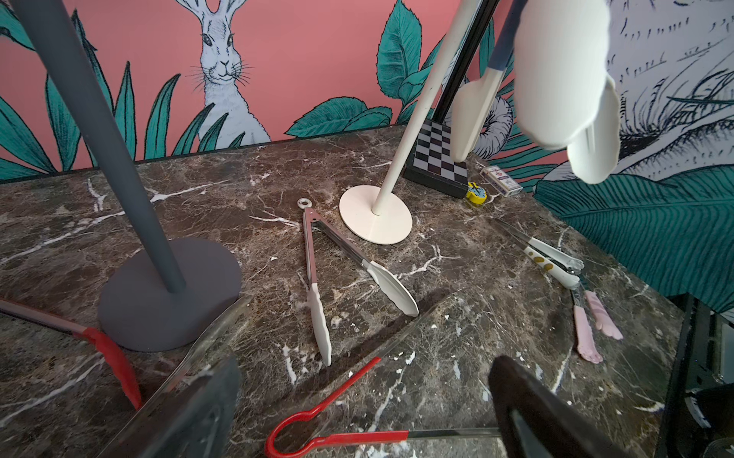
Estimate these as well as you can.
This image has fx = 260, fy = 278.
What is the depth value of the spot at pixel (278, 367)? 28cm
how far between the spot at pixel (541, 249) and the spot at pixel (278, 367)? 52cm
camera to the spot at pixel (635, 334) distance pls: 44cm
